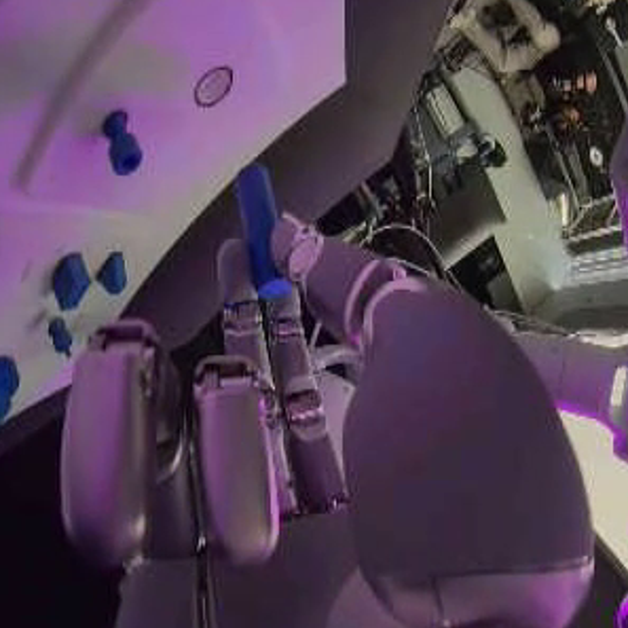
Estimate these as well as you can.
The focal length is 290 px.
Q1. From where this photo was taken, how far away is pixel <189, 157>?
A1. approximately 6.5 inches

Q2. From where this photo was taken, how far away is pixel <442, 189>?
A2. approximately 53.2 inches

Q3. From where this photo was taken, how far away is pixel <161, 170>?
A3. approximately 6.1 inches

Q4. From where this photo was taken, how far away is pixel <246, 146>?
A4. approximately 8.1 inches

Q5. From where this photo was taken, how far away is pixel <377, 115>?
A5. approximately 12.9 inches

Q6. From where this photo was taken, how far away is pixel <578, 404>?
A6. approximately 11.3 inches

